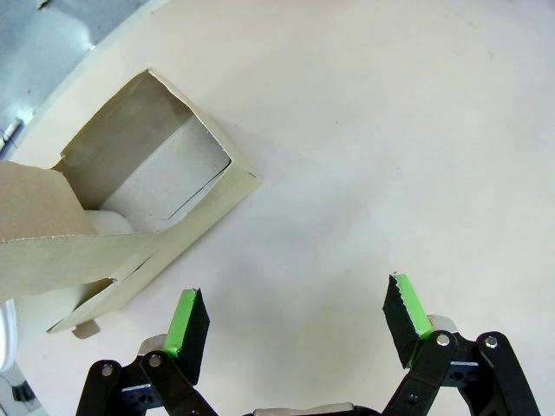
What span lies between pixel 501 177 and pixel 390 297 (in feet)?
0.579

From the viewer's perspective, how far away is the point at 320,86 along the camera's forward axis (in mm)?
242

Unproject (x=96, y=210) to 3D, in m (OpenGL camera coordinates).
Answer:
(-0.170, 0.002, -0.262)

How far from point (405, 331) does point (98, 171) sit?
0.757ft

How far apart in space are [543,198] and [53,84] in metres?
2.042

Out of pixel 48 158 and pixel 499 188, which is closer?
pixel 499 188

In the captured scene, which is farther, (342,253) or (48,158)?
(48,158)

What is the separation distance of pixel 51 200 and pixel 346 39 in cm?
25.3

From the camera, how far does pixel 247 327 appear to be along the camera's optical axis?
0.786 feet

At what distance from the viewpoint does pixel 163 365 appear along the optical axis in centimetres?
8.6

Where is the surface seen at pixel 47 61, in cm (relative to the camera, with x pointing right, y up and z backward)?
(-141.2, 93.0, -139.4)

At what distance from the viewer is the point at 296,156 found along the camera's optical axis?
242 millimetres

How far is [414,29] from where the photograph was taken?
0.761ft

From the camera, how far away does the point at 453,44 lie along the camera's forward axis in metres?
0.226

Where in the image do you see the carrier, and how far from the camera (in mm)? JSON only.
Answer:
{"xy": [131, 217], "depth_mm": 260}

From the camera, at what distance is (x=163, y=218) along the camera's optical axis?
0.256 m

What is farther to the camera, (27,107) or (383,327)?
(27,107)

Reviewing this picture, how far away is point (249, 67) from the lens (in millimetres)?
252
